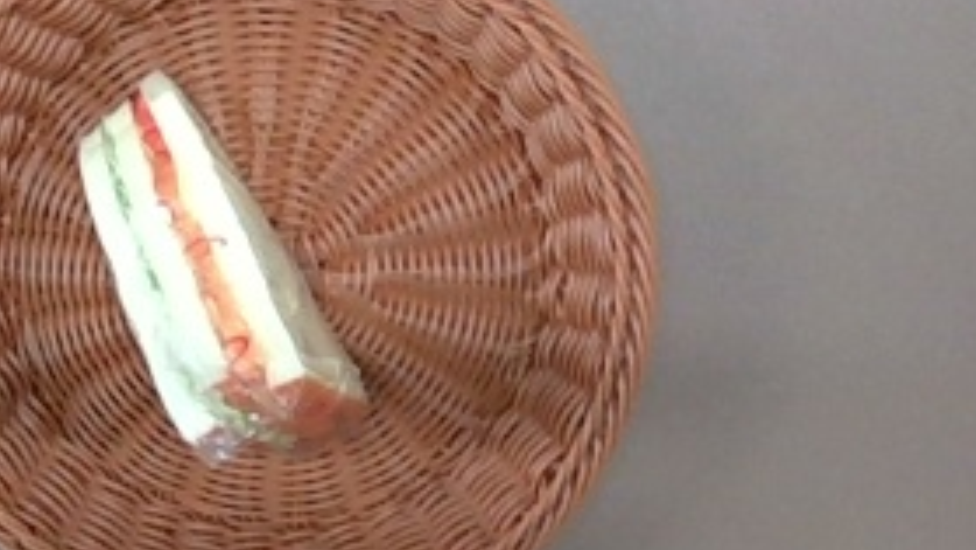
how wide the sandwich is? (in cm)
For the sandwich, the width is 5.9 cm.

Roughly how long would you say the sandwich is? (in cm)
The length of the sandwich is about 14.3 cm.

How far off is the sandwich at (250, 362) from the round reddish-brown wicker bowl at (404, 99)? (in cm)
The direct distance between the round reddish-brown wicker bowl at (404, 99) and the sandwich at (250, 362) works out to 14.6 cm.

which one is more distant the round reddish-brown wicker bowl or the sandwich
Between the round reddish-brown wicker bowl and the sandwich, the greater distance from the camera belongs to the round reddish-brown wicker bowl.

